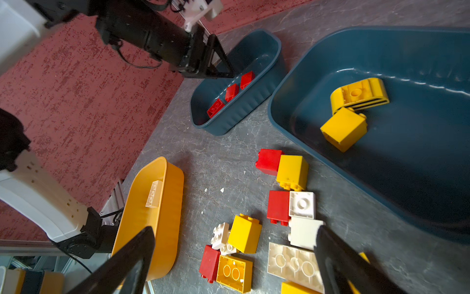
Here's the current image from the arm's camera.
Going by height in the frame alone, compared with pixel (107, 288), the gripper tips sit higher.
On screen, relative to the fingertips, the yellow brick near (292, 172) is higher.
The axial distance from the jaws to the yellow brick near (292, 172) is 4.9 inches.
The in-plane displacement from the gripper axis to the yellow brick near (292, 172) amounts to 3.4 inches to the right and 2.0 inches down.
